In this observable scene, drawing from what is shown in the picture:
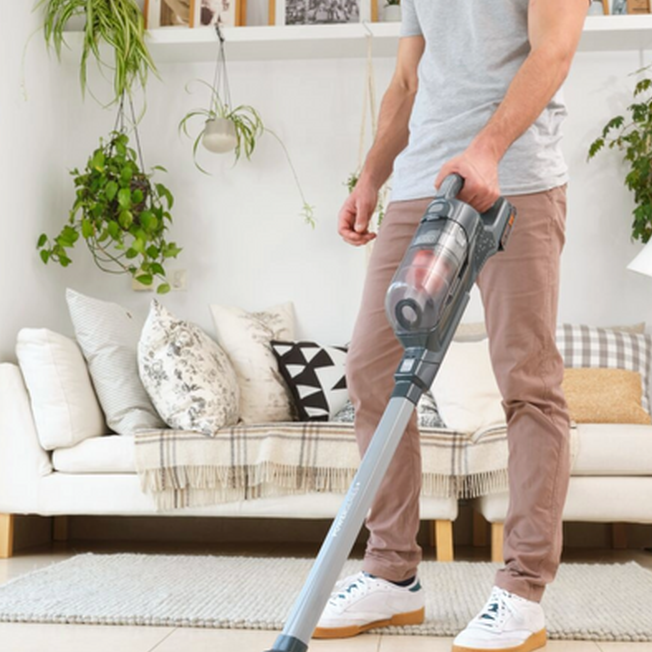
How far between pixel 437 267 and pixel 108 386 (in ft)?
6.91

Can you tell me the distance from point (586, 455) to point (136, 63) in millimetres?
2064

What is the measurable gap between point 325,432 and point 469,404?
1.41 ft

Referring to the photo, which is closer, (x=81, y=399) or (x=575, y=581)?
(x=575, y=581)

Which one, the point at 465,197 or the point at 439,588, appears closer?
the point at 465,197

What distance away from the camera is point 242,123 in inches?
155

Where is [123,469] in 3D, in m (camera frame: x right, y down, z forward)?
(-0.59, 0.42, 3.05)

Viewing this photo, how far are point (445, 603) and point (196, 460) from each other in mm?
987

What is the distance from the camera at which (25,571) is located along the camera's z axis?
112 inches

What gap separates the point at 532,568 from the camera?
183 centimetres

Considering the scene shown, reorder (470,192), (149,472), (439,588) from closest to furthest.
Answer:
(470,192)
(439,588)
(149,472)

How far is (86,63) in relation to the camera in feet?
13.2

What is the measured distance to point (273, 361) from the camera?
354cm

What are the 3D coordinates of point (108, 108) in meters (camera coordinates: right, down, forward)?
(-0.86, -0.86, 4.08)

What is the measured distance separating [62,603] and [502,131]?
1.33 metres

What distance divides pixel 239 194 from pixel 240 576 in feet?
6.07

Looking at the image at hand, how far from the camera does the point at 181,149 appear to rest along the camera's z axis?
411 centimetres

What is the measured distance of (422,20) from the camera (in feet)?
6.53

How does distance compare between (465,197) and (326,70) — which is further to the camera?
(326,70)

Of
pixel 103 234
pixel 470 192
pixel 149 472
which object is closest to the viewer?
pixel 470 192

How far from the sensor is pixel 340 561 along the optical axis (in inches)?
48.6

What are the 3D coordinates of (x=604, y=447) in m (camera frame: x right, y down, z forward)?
(0.78, 0.34, 3.01)

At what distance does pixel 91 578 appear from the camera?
8.34ft
